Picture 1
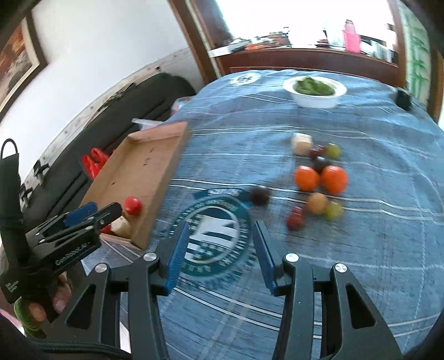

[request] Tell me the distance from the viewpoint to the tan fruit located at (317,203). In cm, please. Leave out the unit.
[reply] 17.2
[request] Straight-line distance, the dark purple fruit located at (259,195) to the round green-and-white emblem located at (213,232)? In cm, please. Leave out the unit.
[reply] 7.5
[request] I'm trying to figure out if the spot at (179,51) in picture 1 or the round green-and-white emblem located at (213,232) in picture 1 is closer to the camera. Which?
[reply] round green-and-white emblem located at (213,232) in picture 1
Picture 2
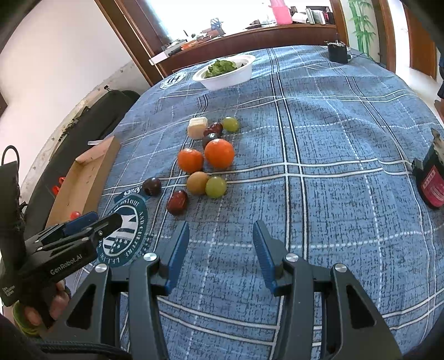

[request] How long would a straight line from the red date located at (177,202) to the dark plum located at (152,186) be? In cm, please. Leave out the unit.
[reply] 5.3
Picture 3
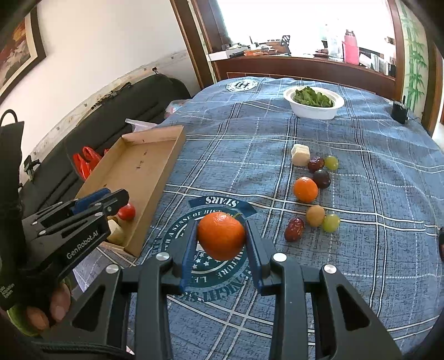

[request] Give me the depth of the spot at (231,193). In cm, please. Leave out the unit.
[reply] 25.1
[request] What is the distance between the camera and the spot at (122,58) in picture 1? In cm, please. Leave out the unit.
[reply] 95.7
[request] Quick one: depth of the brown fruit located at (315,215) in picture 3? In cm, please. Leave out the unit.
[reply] 17.3
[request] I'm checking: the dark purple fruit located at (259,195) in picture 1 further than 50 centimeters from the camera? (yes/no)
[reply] no
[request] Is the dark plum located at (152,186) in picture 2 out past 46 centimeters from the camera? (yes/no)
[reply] no
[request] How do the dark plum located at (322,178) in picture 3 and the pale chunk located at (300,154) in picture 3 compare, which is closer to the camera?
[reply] dark plum
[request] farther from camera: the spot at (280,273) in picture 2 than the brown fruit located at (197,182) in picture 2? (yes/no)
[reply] no
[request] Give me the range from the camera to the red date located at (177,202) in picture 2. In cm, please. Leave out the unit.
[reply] 18.2
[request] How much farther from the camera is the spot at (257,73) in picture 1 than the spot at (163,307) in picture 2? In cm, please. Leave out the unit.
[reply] 43.5
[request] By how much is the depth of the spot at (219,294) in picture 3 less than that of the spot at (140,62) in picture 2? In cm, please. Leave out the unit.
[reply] 91.2
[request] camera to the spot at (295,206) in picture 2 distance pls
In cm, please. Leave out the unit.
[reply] 14.2
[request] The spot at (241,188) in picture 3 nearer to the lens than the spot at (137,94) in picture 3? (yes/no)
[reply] yes
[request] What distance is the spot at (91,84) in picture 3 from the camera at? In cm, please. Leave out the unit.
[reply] 87.8
